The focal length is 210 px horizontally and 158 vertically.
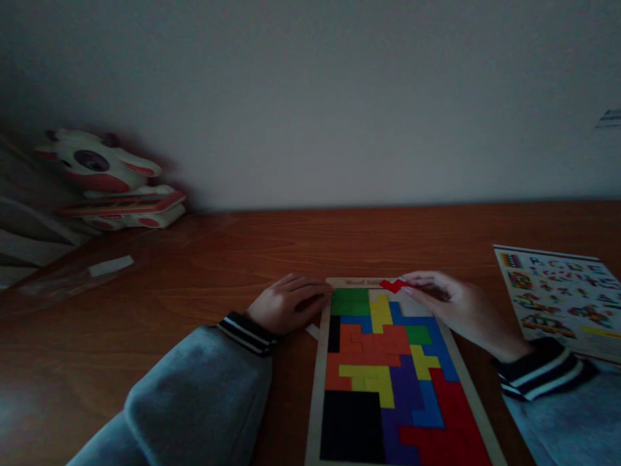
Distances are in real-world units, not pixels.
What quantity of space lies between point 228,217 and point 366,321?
516 millimetres

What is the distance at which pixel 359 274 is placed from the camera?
373 mm

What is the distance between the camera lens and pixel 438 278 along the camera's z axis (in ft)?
0.870

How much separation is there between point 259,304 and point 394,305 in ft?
0.652

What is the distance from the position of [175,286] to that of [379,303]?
1.271ft

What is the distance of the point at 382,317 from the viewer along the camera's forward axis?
294mm

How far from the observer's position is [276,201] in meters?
0.603

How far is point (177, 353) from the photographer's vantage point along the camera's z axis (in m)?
0.253

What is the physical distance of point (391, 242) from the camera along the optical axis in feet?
1.385

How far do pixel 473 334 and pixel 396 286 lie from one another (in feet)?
0.368

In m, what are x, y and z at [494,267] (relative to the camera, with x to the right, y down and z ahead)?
(0.336, 0.084, 0.341)

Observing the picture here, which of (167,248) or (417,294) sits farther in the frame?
(167,248)

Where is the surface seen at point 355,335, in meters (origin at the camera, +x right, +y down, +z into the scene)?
(0.063, 0.186, 0.278)

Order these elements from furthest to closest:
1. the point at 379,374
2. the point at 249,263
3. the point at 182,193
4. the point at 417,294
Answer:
the point at 182,193
the point at 249,263
the point at 417,294
the point at 379,374

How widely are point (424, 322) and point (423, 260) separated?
15.2 cm

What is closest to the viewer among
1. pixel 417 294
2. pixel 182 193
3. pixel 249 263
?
pixel 417 294

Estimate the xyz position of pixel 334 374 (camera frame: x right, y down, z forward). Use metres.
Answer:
(0.030, 0.223, 0.246)

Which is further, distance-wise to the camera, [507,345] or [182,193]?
[182,193]

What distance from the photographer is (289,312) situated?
278mm

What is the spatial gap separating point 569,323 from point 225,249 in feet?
2.040

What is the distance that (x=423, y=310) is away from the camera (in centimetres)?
29.0

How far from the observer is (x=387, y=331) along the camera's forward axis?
0.908 feet
